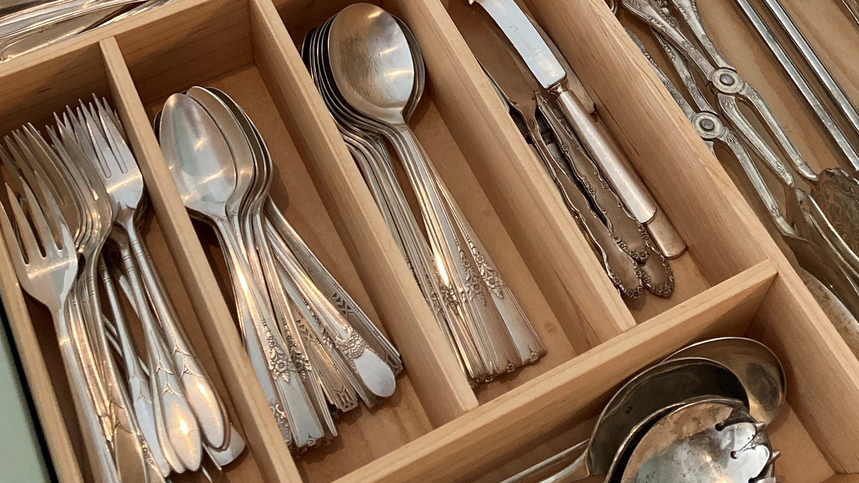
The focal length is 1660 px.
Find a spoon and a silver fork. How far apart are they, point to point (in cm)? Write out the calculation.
Spoon: pixel (386, 105), depth ≈ 75.5 cm
Silver fork: pixel (55, 291), depth ≈ 69.3 cm
Gap in the image plane ≈ 15.5 cm
Depth gap = 75.5 - 69.3 = 6.2 cm
Distance = √(gap in the image plane² + depth gap²) = √(15.5² + 6.2²) = 16.7 cm
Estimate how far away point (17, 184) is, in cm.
73.8
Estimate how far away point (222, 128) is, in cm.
74.2
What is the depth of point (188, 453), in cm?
66.6
